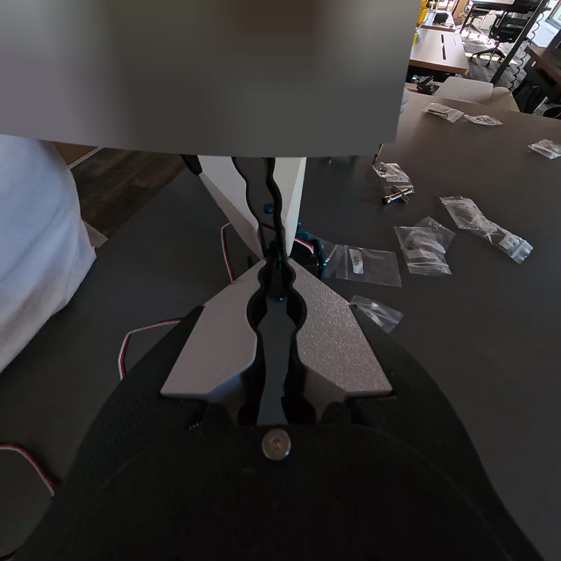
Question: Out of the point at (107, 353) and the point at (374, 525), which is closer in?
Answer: point at (374, 525)

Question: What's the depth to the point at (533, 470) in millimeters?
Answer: 144

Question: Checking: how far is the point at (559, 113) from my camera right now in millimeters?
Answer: 1839

